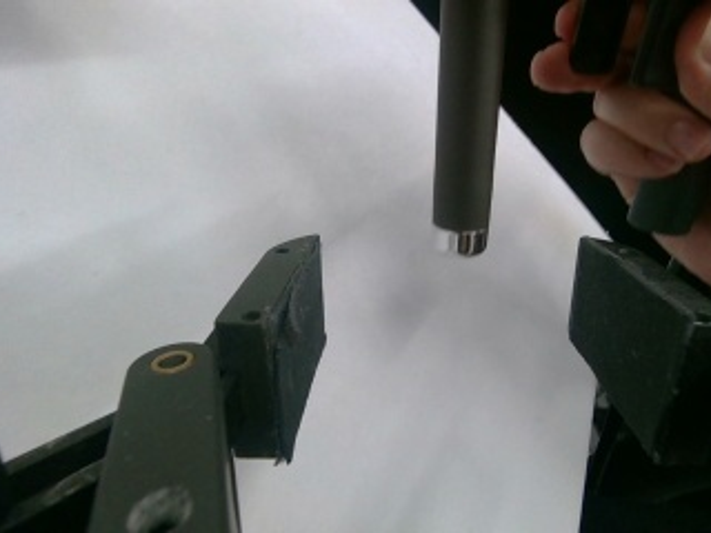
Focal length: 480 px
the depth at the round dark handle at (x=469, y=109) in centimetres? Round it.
14 cm
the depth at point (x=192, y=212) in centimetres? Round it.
17 cm
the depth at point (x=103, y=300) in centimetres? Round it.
14 cm
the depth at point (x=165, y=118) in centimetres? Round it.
19 cm
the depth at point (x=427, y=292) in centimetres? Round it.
22 cm
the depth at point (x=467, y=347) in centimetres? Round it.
22 cm
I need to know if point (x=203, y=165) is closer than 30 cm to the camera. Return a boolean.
True
